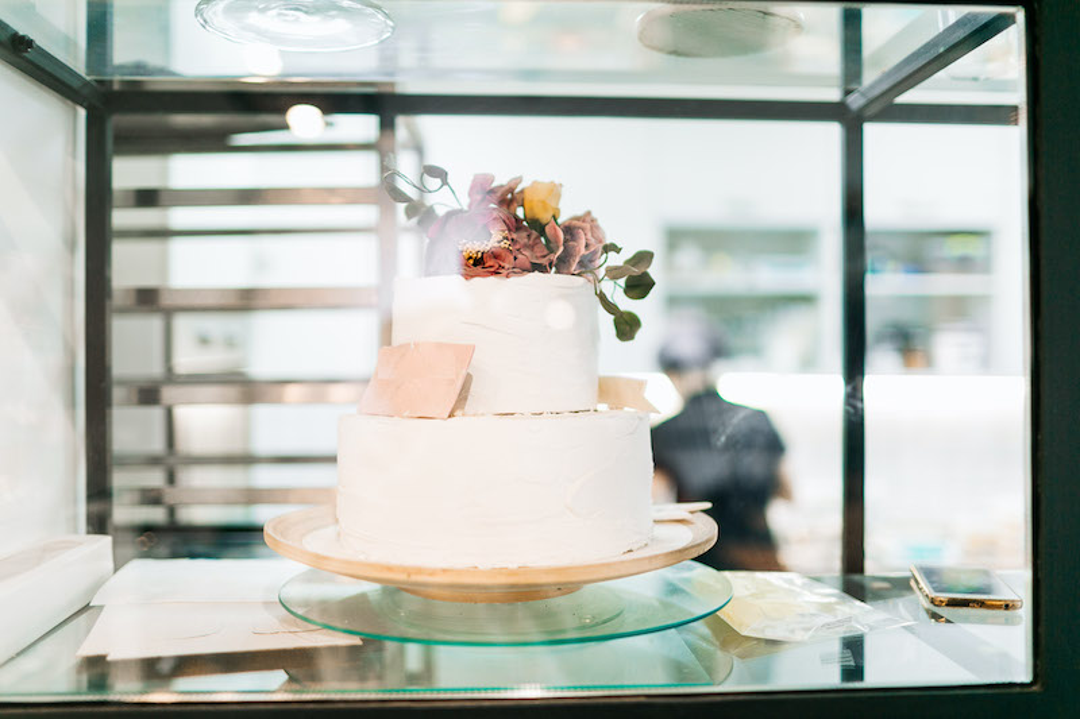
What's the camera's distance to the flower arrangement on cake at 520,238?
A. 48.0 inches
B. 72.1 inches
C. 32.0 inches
C. 32.0 inches

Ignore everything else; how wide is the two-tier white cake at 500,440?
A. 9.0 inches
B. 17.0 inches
A. 9.0 inches

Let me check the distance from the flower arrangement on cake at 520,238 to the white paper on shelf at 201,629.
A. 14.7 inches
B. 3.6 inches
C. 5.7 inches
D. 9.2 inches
A. 14.7 inches

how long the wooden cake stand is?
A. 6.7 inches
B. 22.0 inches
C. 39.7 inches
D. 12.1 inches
D. 12.1 inches

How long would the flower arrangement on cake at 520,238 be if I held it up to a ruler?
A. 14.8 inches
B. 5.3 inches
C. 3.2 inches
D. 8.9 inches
D. 8.9 inches

